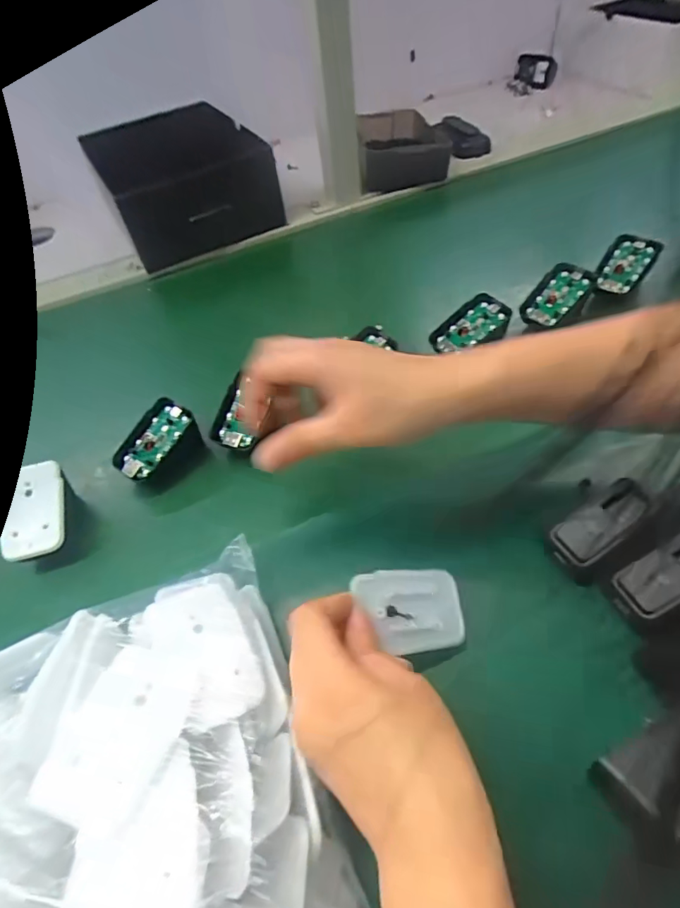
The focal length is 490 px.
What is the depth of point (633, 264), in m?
0.47
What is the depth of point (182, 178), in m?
0.57
